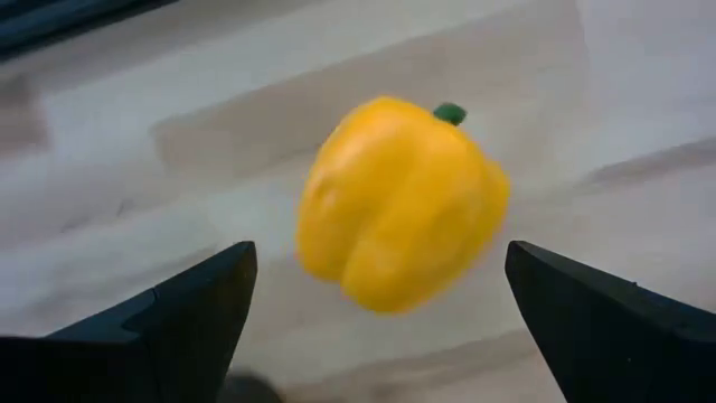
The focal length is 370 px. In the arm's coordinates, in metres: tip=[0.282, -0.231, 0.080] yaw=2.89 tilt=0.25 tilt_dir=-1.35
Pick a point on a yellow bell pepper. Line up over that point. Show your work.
Yellow bell pepper: pixel (398, 202)
Spot straight below the gripper: (391, 257)
Offset right in the picture ≈ 0.003 m
Offset up in the picture ≈ 0.017 m
Picture right, in the arm's axes = (cos(yaw), sin(yaw)) = (cos(2.89), sin(2.89)) = (-0.969, 0.249)
Picture up, in the arm's axes = (-sin(yaw), cos(yaw)) = (-0.249, -0.969)
Move = offset right · picture right + offset up · picture up = 0.003 · (-0.969, 0.249) + 0.017 · (-0.249, -0.969) = (-0.007, -0.016) m
Goal = tip + move = (0.282, -0.231) + (-0.007, -0.016) = (0.275, -0.247) m
Length of the move = √((-0.007)² + (-0.016)²) = 0.017 m
Lined up before the move (within 0.02 m)? 0.017 < 0.02, so yes
